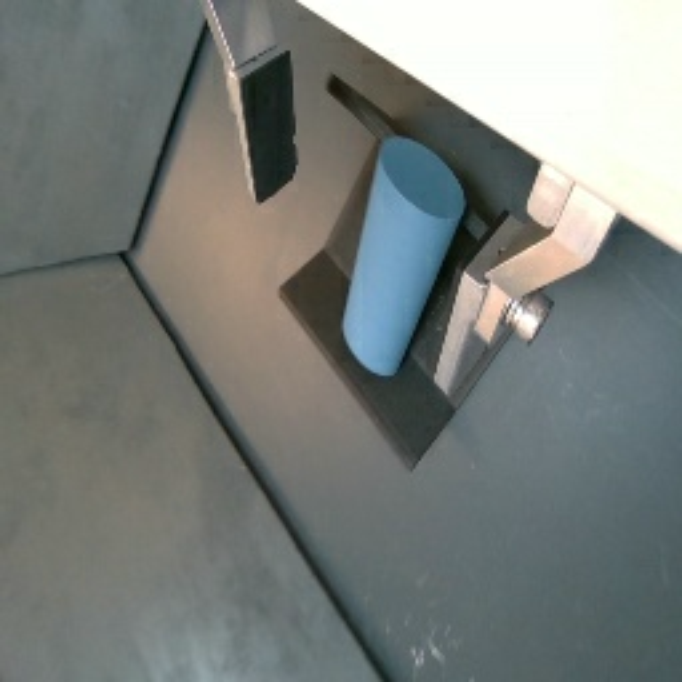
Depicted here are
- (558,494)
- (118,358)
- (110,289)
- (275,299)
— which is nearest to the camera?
(558,494)

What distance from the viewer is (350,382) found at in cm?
25.1

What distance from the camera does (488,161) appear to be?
9.21 inches

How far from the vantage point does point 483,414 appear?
248 millimetres

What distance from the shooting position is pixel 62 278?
39.5cm

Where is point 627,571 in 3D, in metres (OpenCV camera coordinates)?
(0.156, 0.092, 0.218)

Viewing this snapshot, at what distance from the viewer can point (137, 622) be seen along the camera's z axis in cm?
30.0

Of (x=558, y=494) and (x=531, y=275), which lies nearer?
(x=531, y=275)

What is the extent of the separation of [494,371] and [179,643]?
0.259 meters

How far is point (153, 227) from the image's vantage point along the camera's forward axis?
1.257ft

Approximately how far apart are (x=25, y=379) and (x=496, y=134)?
0.400 m

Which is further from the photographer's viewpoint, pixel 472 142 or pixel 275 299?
pixel 275 299

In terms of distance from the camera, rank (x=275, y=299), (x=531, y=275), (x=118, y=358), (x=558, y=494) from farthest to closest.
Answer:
1. (x=118, y=358)
2. (x=275, y=299)
3. (x=558, y=494)
4. (x=531, y=275)

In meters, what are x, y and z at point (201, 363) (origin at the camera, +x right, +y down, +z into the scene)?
(-0.117, 0.015, 0.368)

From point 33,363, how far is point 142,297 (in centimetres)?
10.1

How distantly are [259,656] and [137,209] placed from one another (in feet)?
0.992

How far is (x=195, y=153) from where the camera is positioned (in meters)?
0.347

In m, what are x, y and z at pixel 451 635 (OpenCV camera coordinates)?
(0.078, 0.146, 0.272)

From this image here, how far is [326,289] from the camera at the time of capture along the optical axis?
0.273 meters

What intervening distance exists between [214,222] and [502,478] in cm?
25.9

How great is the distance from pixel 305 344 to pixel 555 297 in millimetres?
166

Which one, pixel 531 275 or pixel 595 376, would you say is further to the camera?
pixel 595 376

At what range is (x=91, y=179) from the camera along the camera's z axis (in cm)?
36.5
